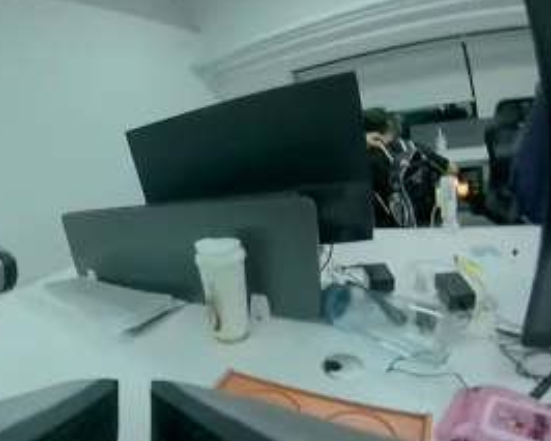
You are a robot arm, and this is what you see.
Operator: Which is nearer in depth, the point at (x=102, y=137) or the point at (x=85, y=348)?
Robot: point at (x=85, y=348)
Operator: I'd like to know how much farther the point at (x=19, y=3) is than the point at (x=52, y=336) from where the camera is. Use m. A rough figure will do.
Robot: 0.8
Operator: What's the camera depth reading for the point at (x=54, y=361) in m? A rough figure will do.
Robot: 0.5
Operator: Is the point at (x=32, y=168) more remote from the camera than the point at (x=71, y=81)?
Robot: No.
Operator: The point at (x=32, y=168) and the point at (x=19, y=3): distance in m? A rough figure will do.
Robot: 1.3
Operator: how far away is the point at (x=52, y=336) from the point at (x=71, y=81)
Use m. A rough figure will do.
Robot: 1.9
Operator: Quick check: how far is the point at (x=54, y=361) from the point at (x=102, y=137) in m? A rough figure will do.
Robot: 1.9
